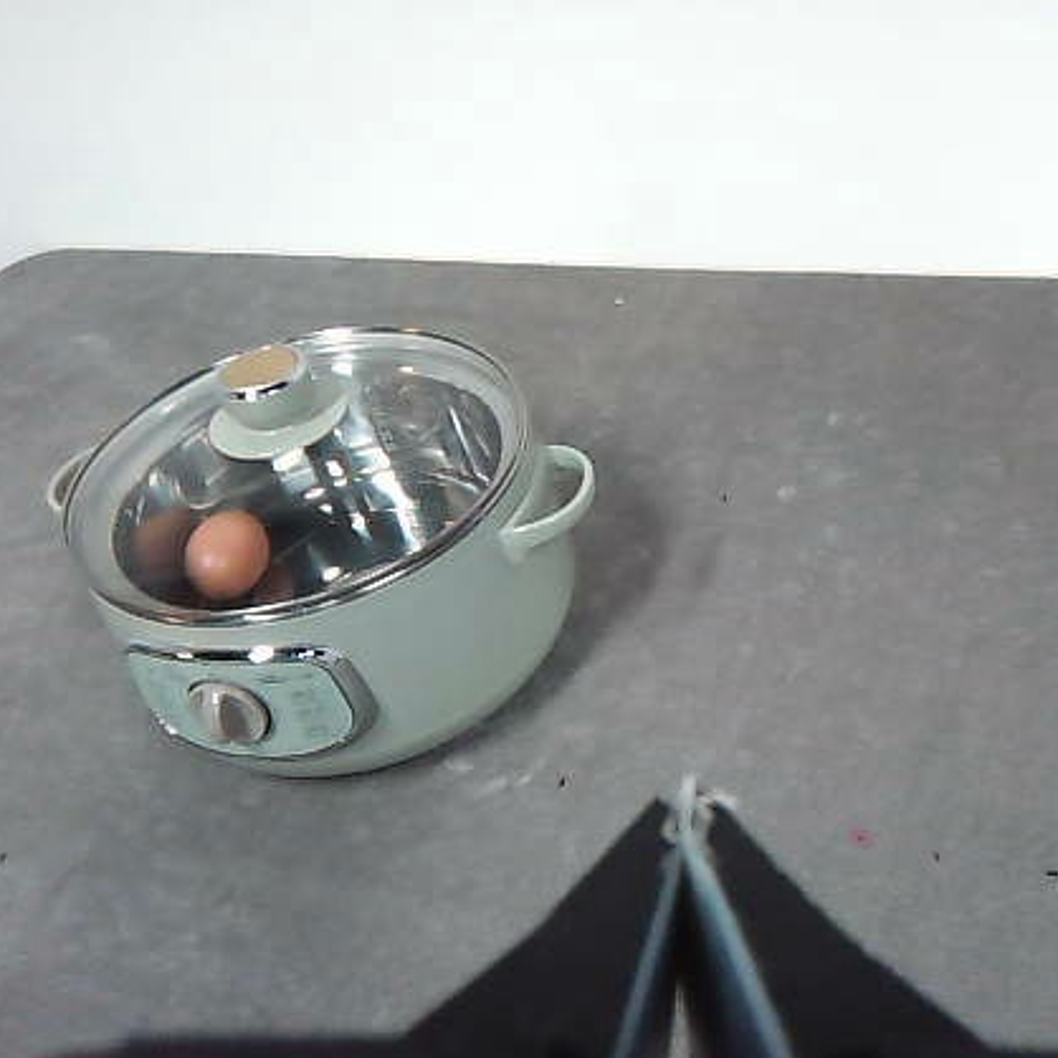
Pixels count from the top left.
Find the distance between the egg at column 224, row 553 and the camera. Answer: 62.8 cm
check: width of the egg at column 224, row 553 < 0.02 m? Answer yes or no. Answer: No
